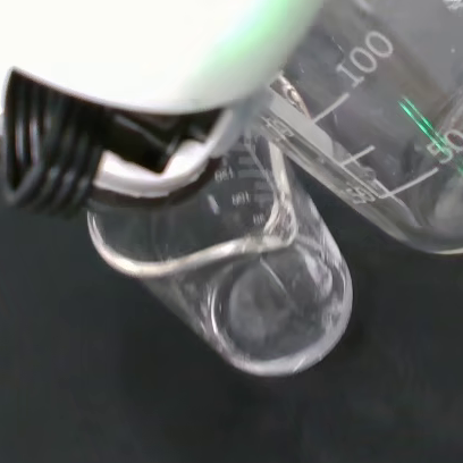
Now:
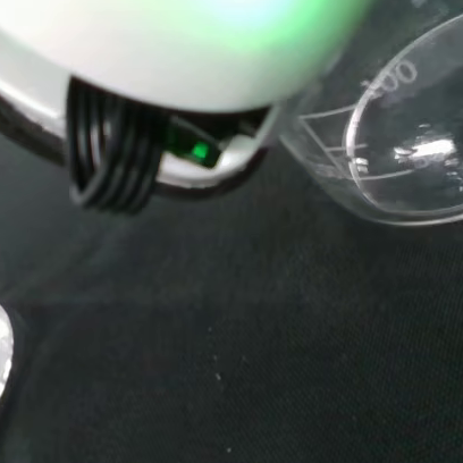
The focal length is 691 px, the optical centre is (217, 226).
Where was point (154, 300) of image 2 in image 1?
out of view
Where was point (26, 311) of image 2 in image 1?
[350, 261]
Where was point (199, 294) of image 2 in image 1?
out of view
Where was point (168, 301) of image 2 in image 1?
out of view
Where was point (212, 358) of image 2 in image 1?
out of view
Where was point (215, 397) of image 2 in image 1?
out of view
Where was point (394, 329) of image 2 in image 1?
out of view
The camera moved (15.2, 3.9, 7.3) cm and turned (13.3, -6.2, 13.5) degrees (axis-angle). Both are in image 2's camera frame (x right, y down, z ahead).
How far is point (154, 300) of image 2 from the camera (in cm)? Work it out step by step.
In image 1: out of view, so can't triangulate
Depth by eye ≈ 16.9 cm
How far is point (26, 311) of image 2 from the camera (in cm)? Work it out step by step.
In image 1: (350, 261)
Lens distortion: small
With the camera's turn undone = (350, 261) rotated by (-13.3, 6.2, -13.5) degrees = (460, 385)
Disparity in x = 460 - 26 = 434 px
Pixels from centre = 460 - 217 = 243 px
Depth = (focal length · move right - pixels from centre · move ahead) / disparity = (691 · 15.2 - 243 · 7.3) / 434 = (10503.2 - 1773.9) / 434 = 8729.3 / 434 = 20.1 cm
